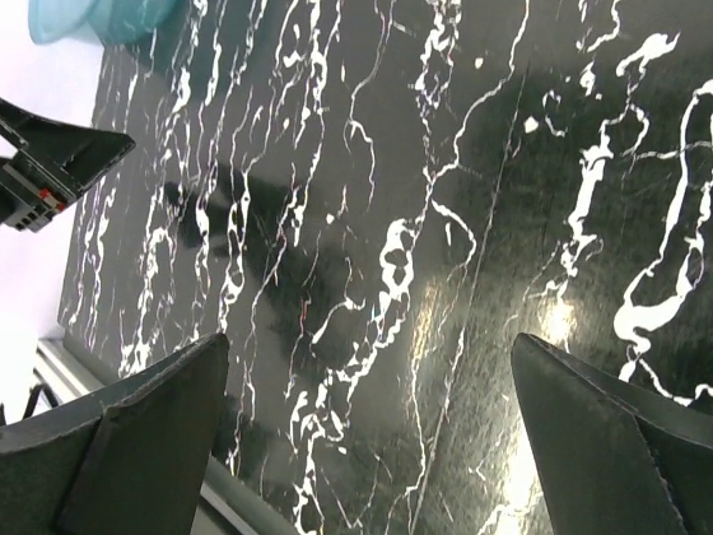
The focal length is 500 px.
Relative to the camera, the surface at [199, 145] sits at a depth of 17.6 inches.
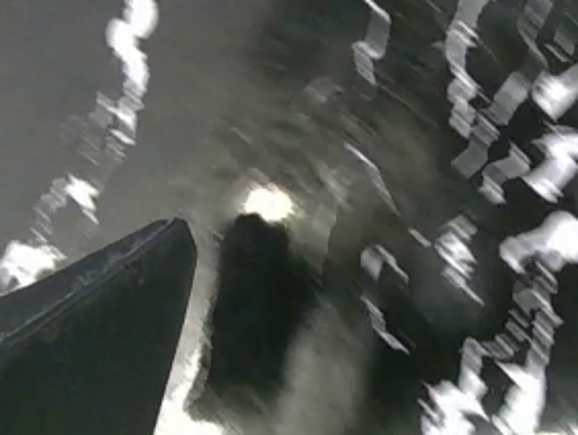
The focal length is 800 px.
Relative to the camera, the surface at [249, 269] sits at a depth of 7.5 inches.
